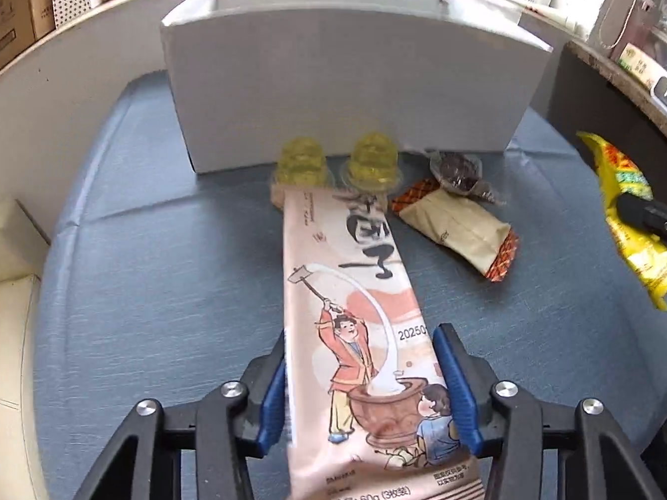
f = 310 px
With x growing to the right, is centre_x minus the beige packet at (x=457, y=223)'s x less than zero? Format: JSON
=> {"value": "yes"}
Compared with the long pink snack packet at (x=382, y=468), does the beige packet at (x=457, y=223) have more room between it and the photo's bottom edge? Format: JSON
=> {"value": "yes"}
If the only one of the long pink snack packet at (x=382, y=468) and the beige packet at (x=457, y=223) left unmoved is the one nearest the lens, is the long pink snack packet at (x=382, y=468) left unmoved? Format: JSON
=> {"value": "yes"}
